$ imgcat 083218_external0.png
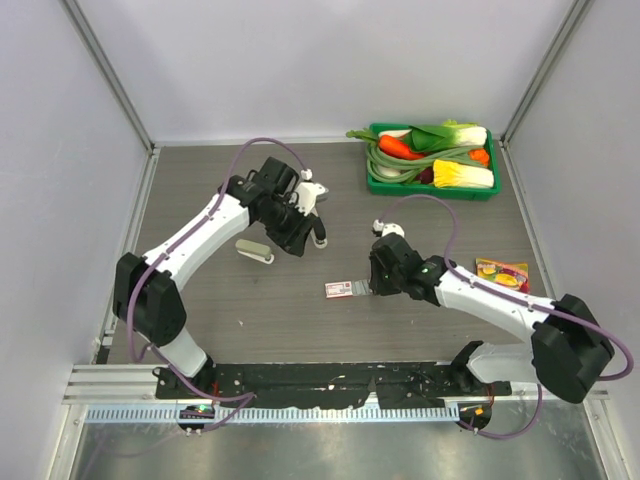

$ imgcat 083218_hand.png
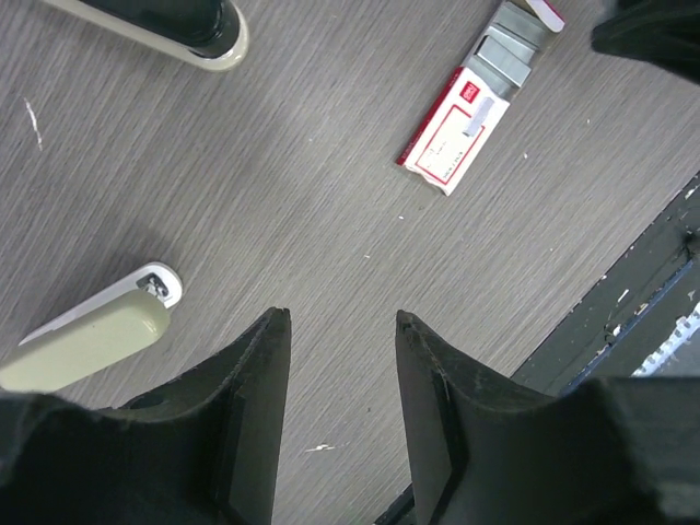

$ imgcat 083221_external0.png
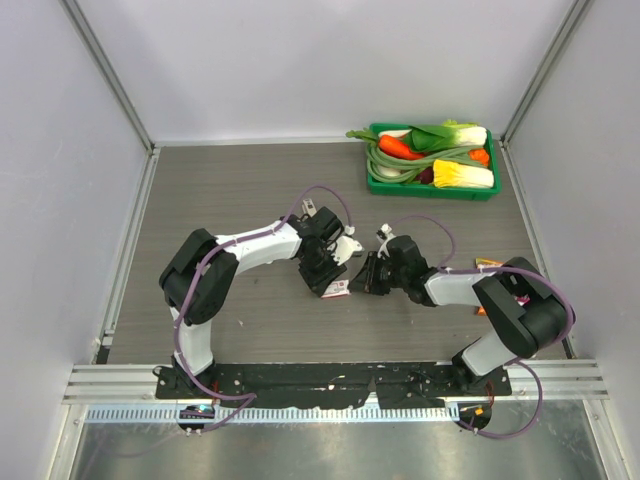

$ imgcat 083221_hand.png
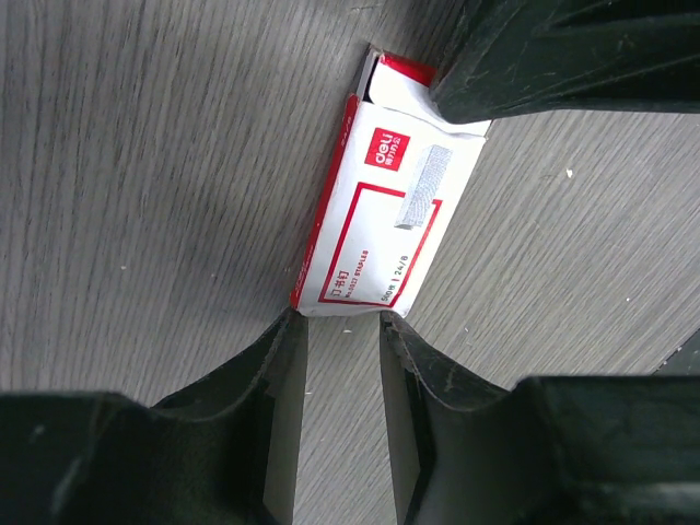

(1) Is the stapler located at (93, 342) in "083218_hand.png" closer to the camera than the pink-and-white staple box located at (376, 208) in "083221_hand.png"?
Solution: no
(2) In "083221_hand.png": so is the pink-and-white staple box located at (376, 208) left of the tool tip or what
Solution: no
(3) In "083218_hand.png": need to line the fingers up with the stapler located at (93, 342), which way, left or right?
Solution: left
